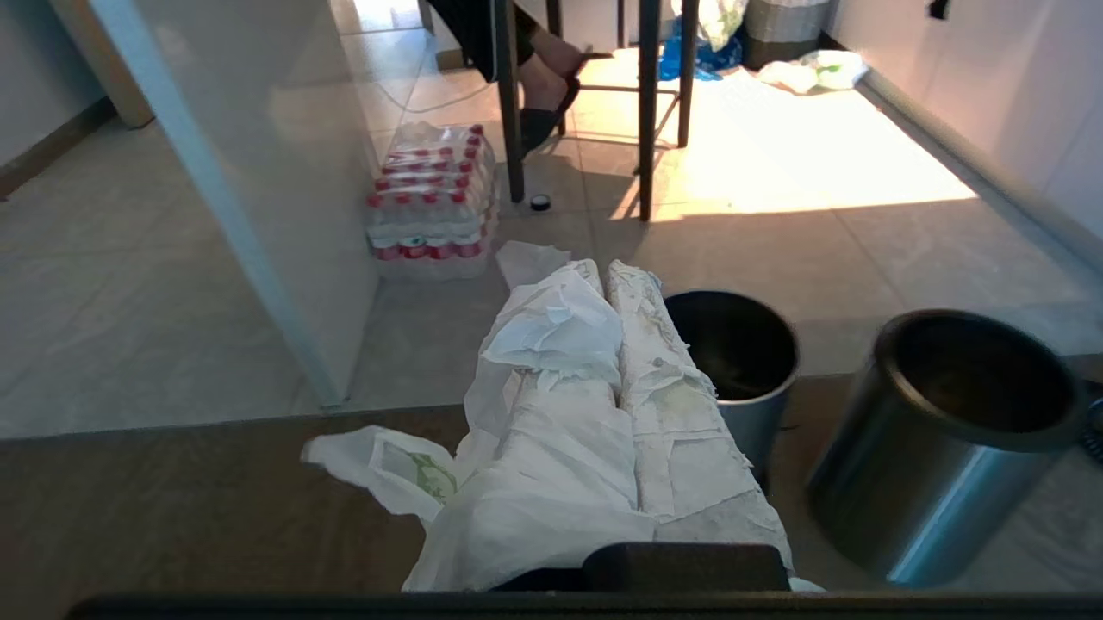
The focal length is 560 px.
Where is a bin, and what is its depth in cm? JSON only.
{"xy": [948, 463], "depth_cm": 59.1}
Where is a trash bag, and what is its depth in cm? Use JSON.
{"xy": [713, 61], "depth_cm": 208.3}
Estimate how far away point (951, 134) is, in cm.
149.9
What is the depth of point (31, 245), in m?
1.53
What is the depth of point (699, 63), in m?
2.09
